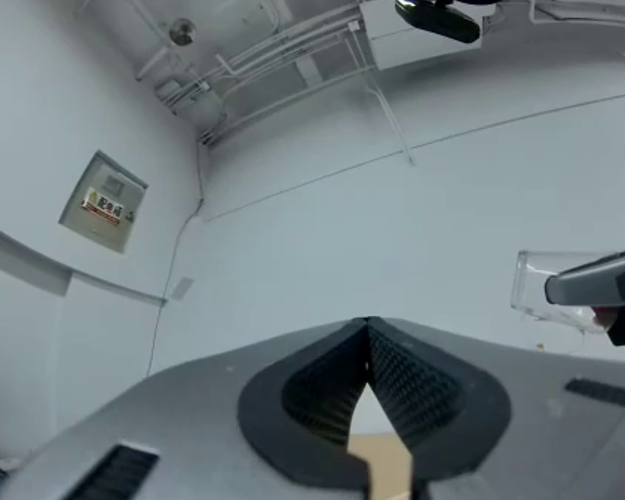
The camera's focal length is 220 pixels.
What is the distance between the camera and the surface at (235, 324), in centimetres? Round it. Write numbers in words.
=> One hundred thirty-five centimetres
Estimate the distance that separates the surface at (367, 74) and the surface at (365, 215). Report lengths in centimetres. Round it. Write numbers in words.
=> One hundred thirty-four centimetres
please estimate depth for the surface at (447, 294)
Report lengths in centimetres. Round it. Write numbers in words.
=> Eighty-five centimetres
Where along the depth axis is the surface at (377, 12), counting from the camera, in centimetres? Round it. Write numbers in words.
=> Ninety-two centimetres
